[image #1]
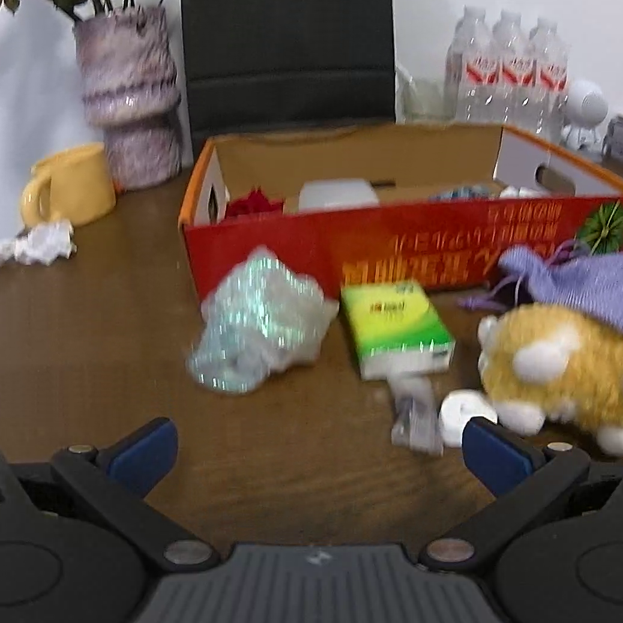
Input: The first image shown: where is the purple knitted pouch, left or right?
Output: right
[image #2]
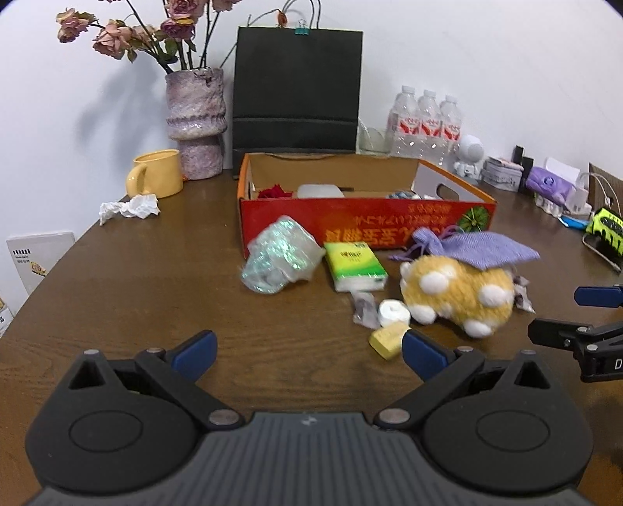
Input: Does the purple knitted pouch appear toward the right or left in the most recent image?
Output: right
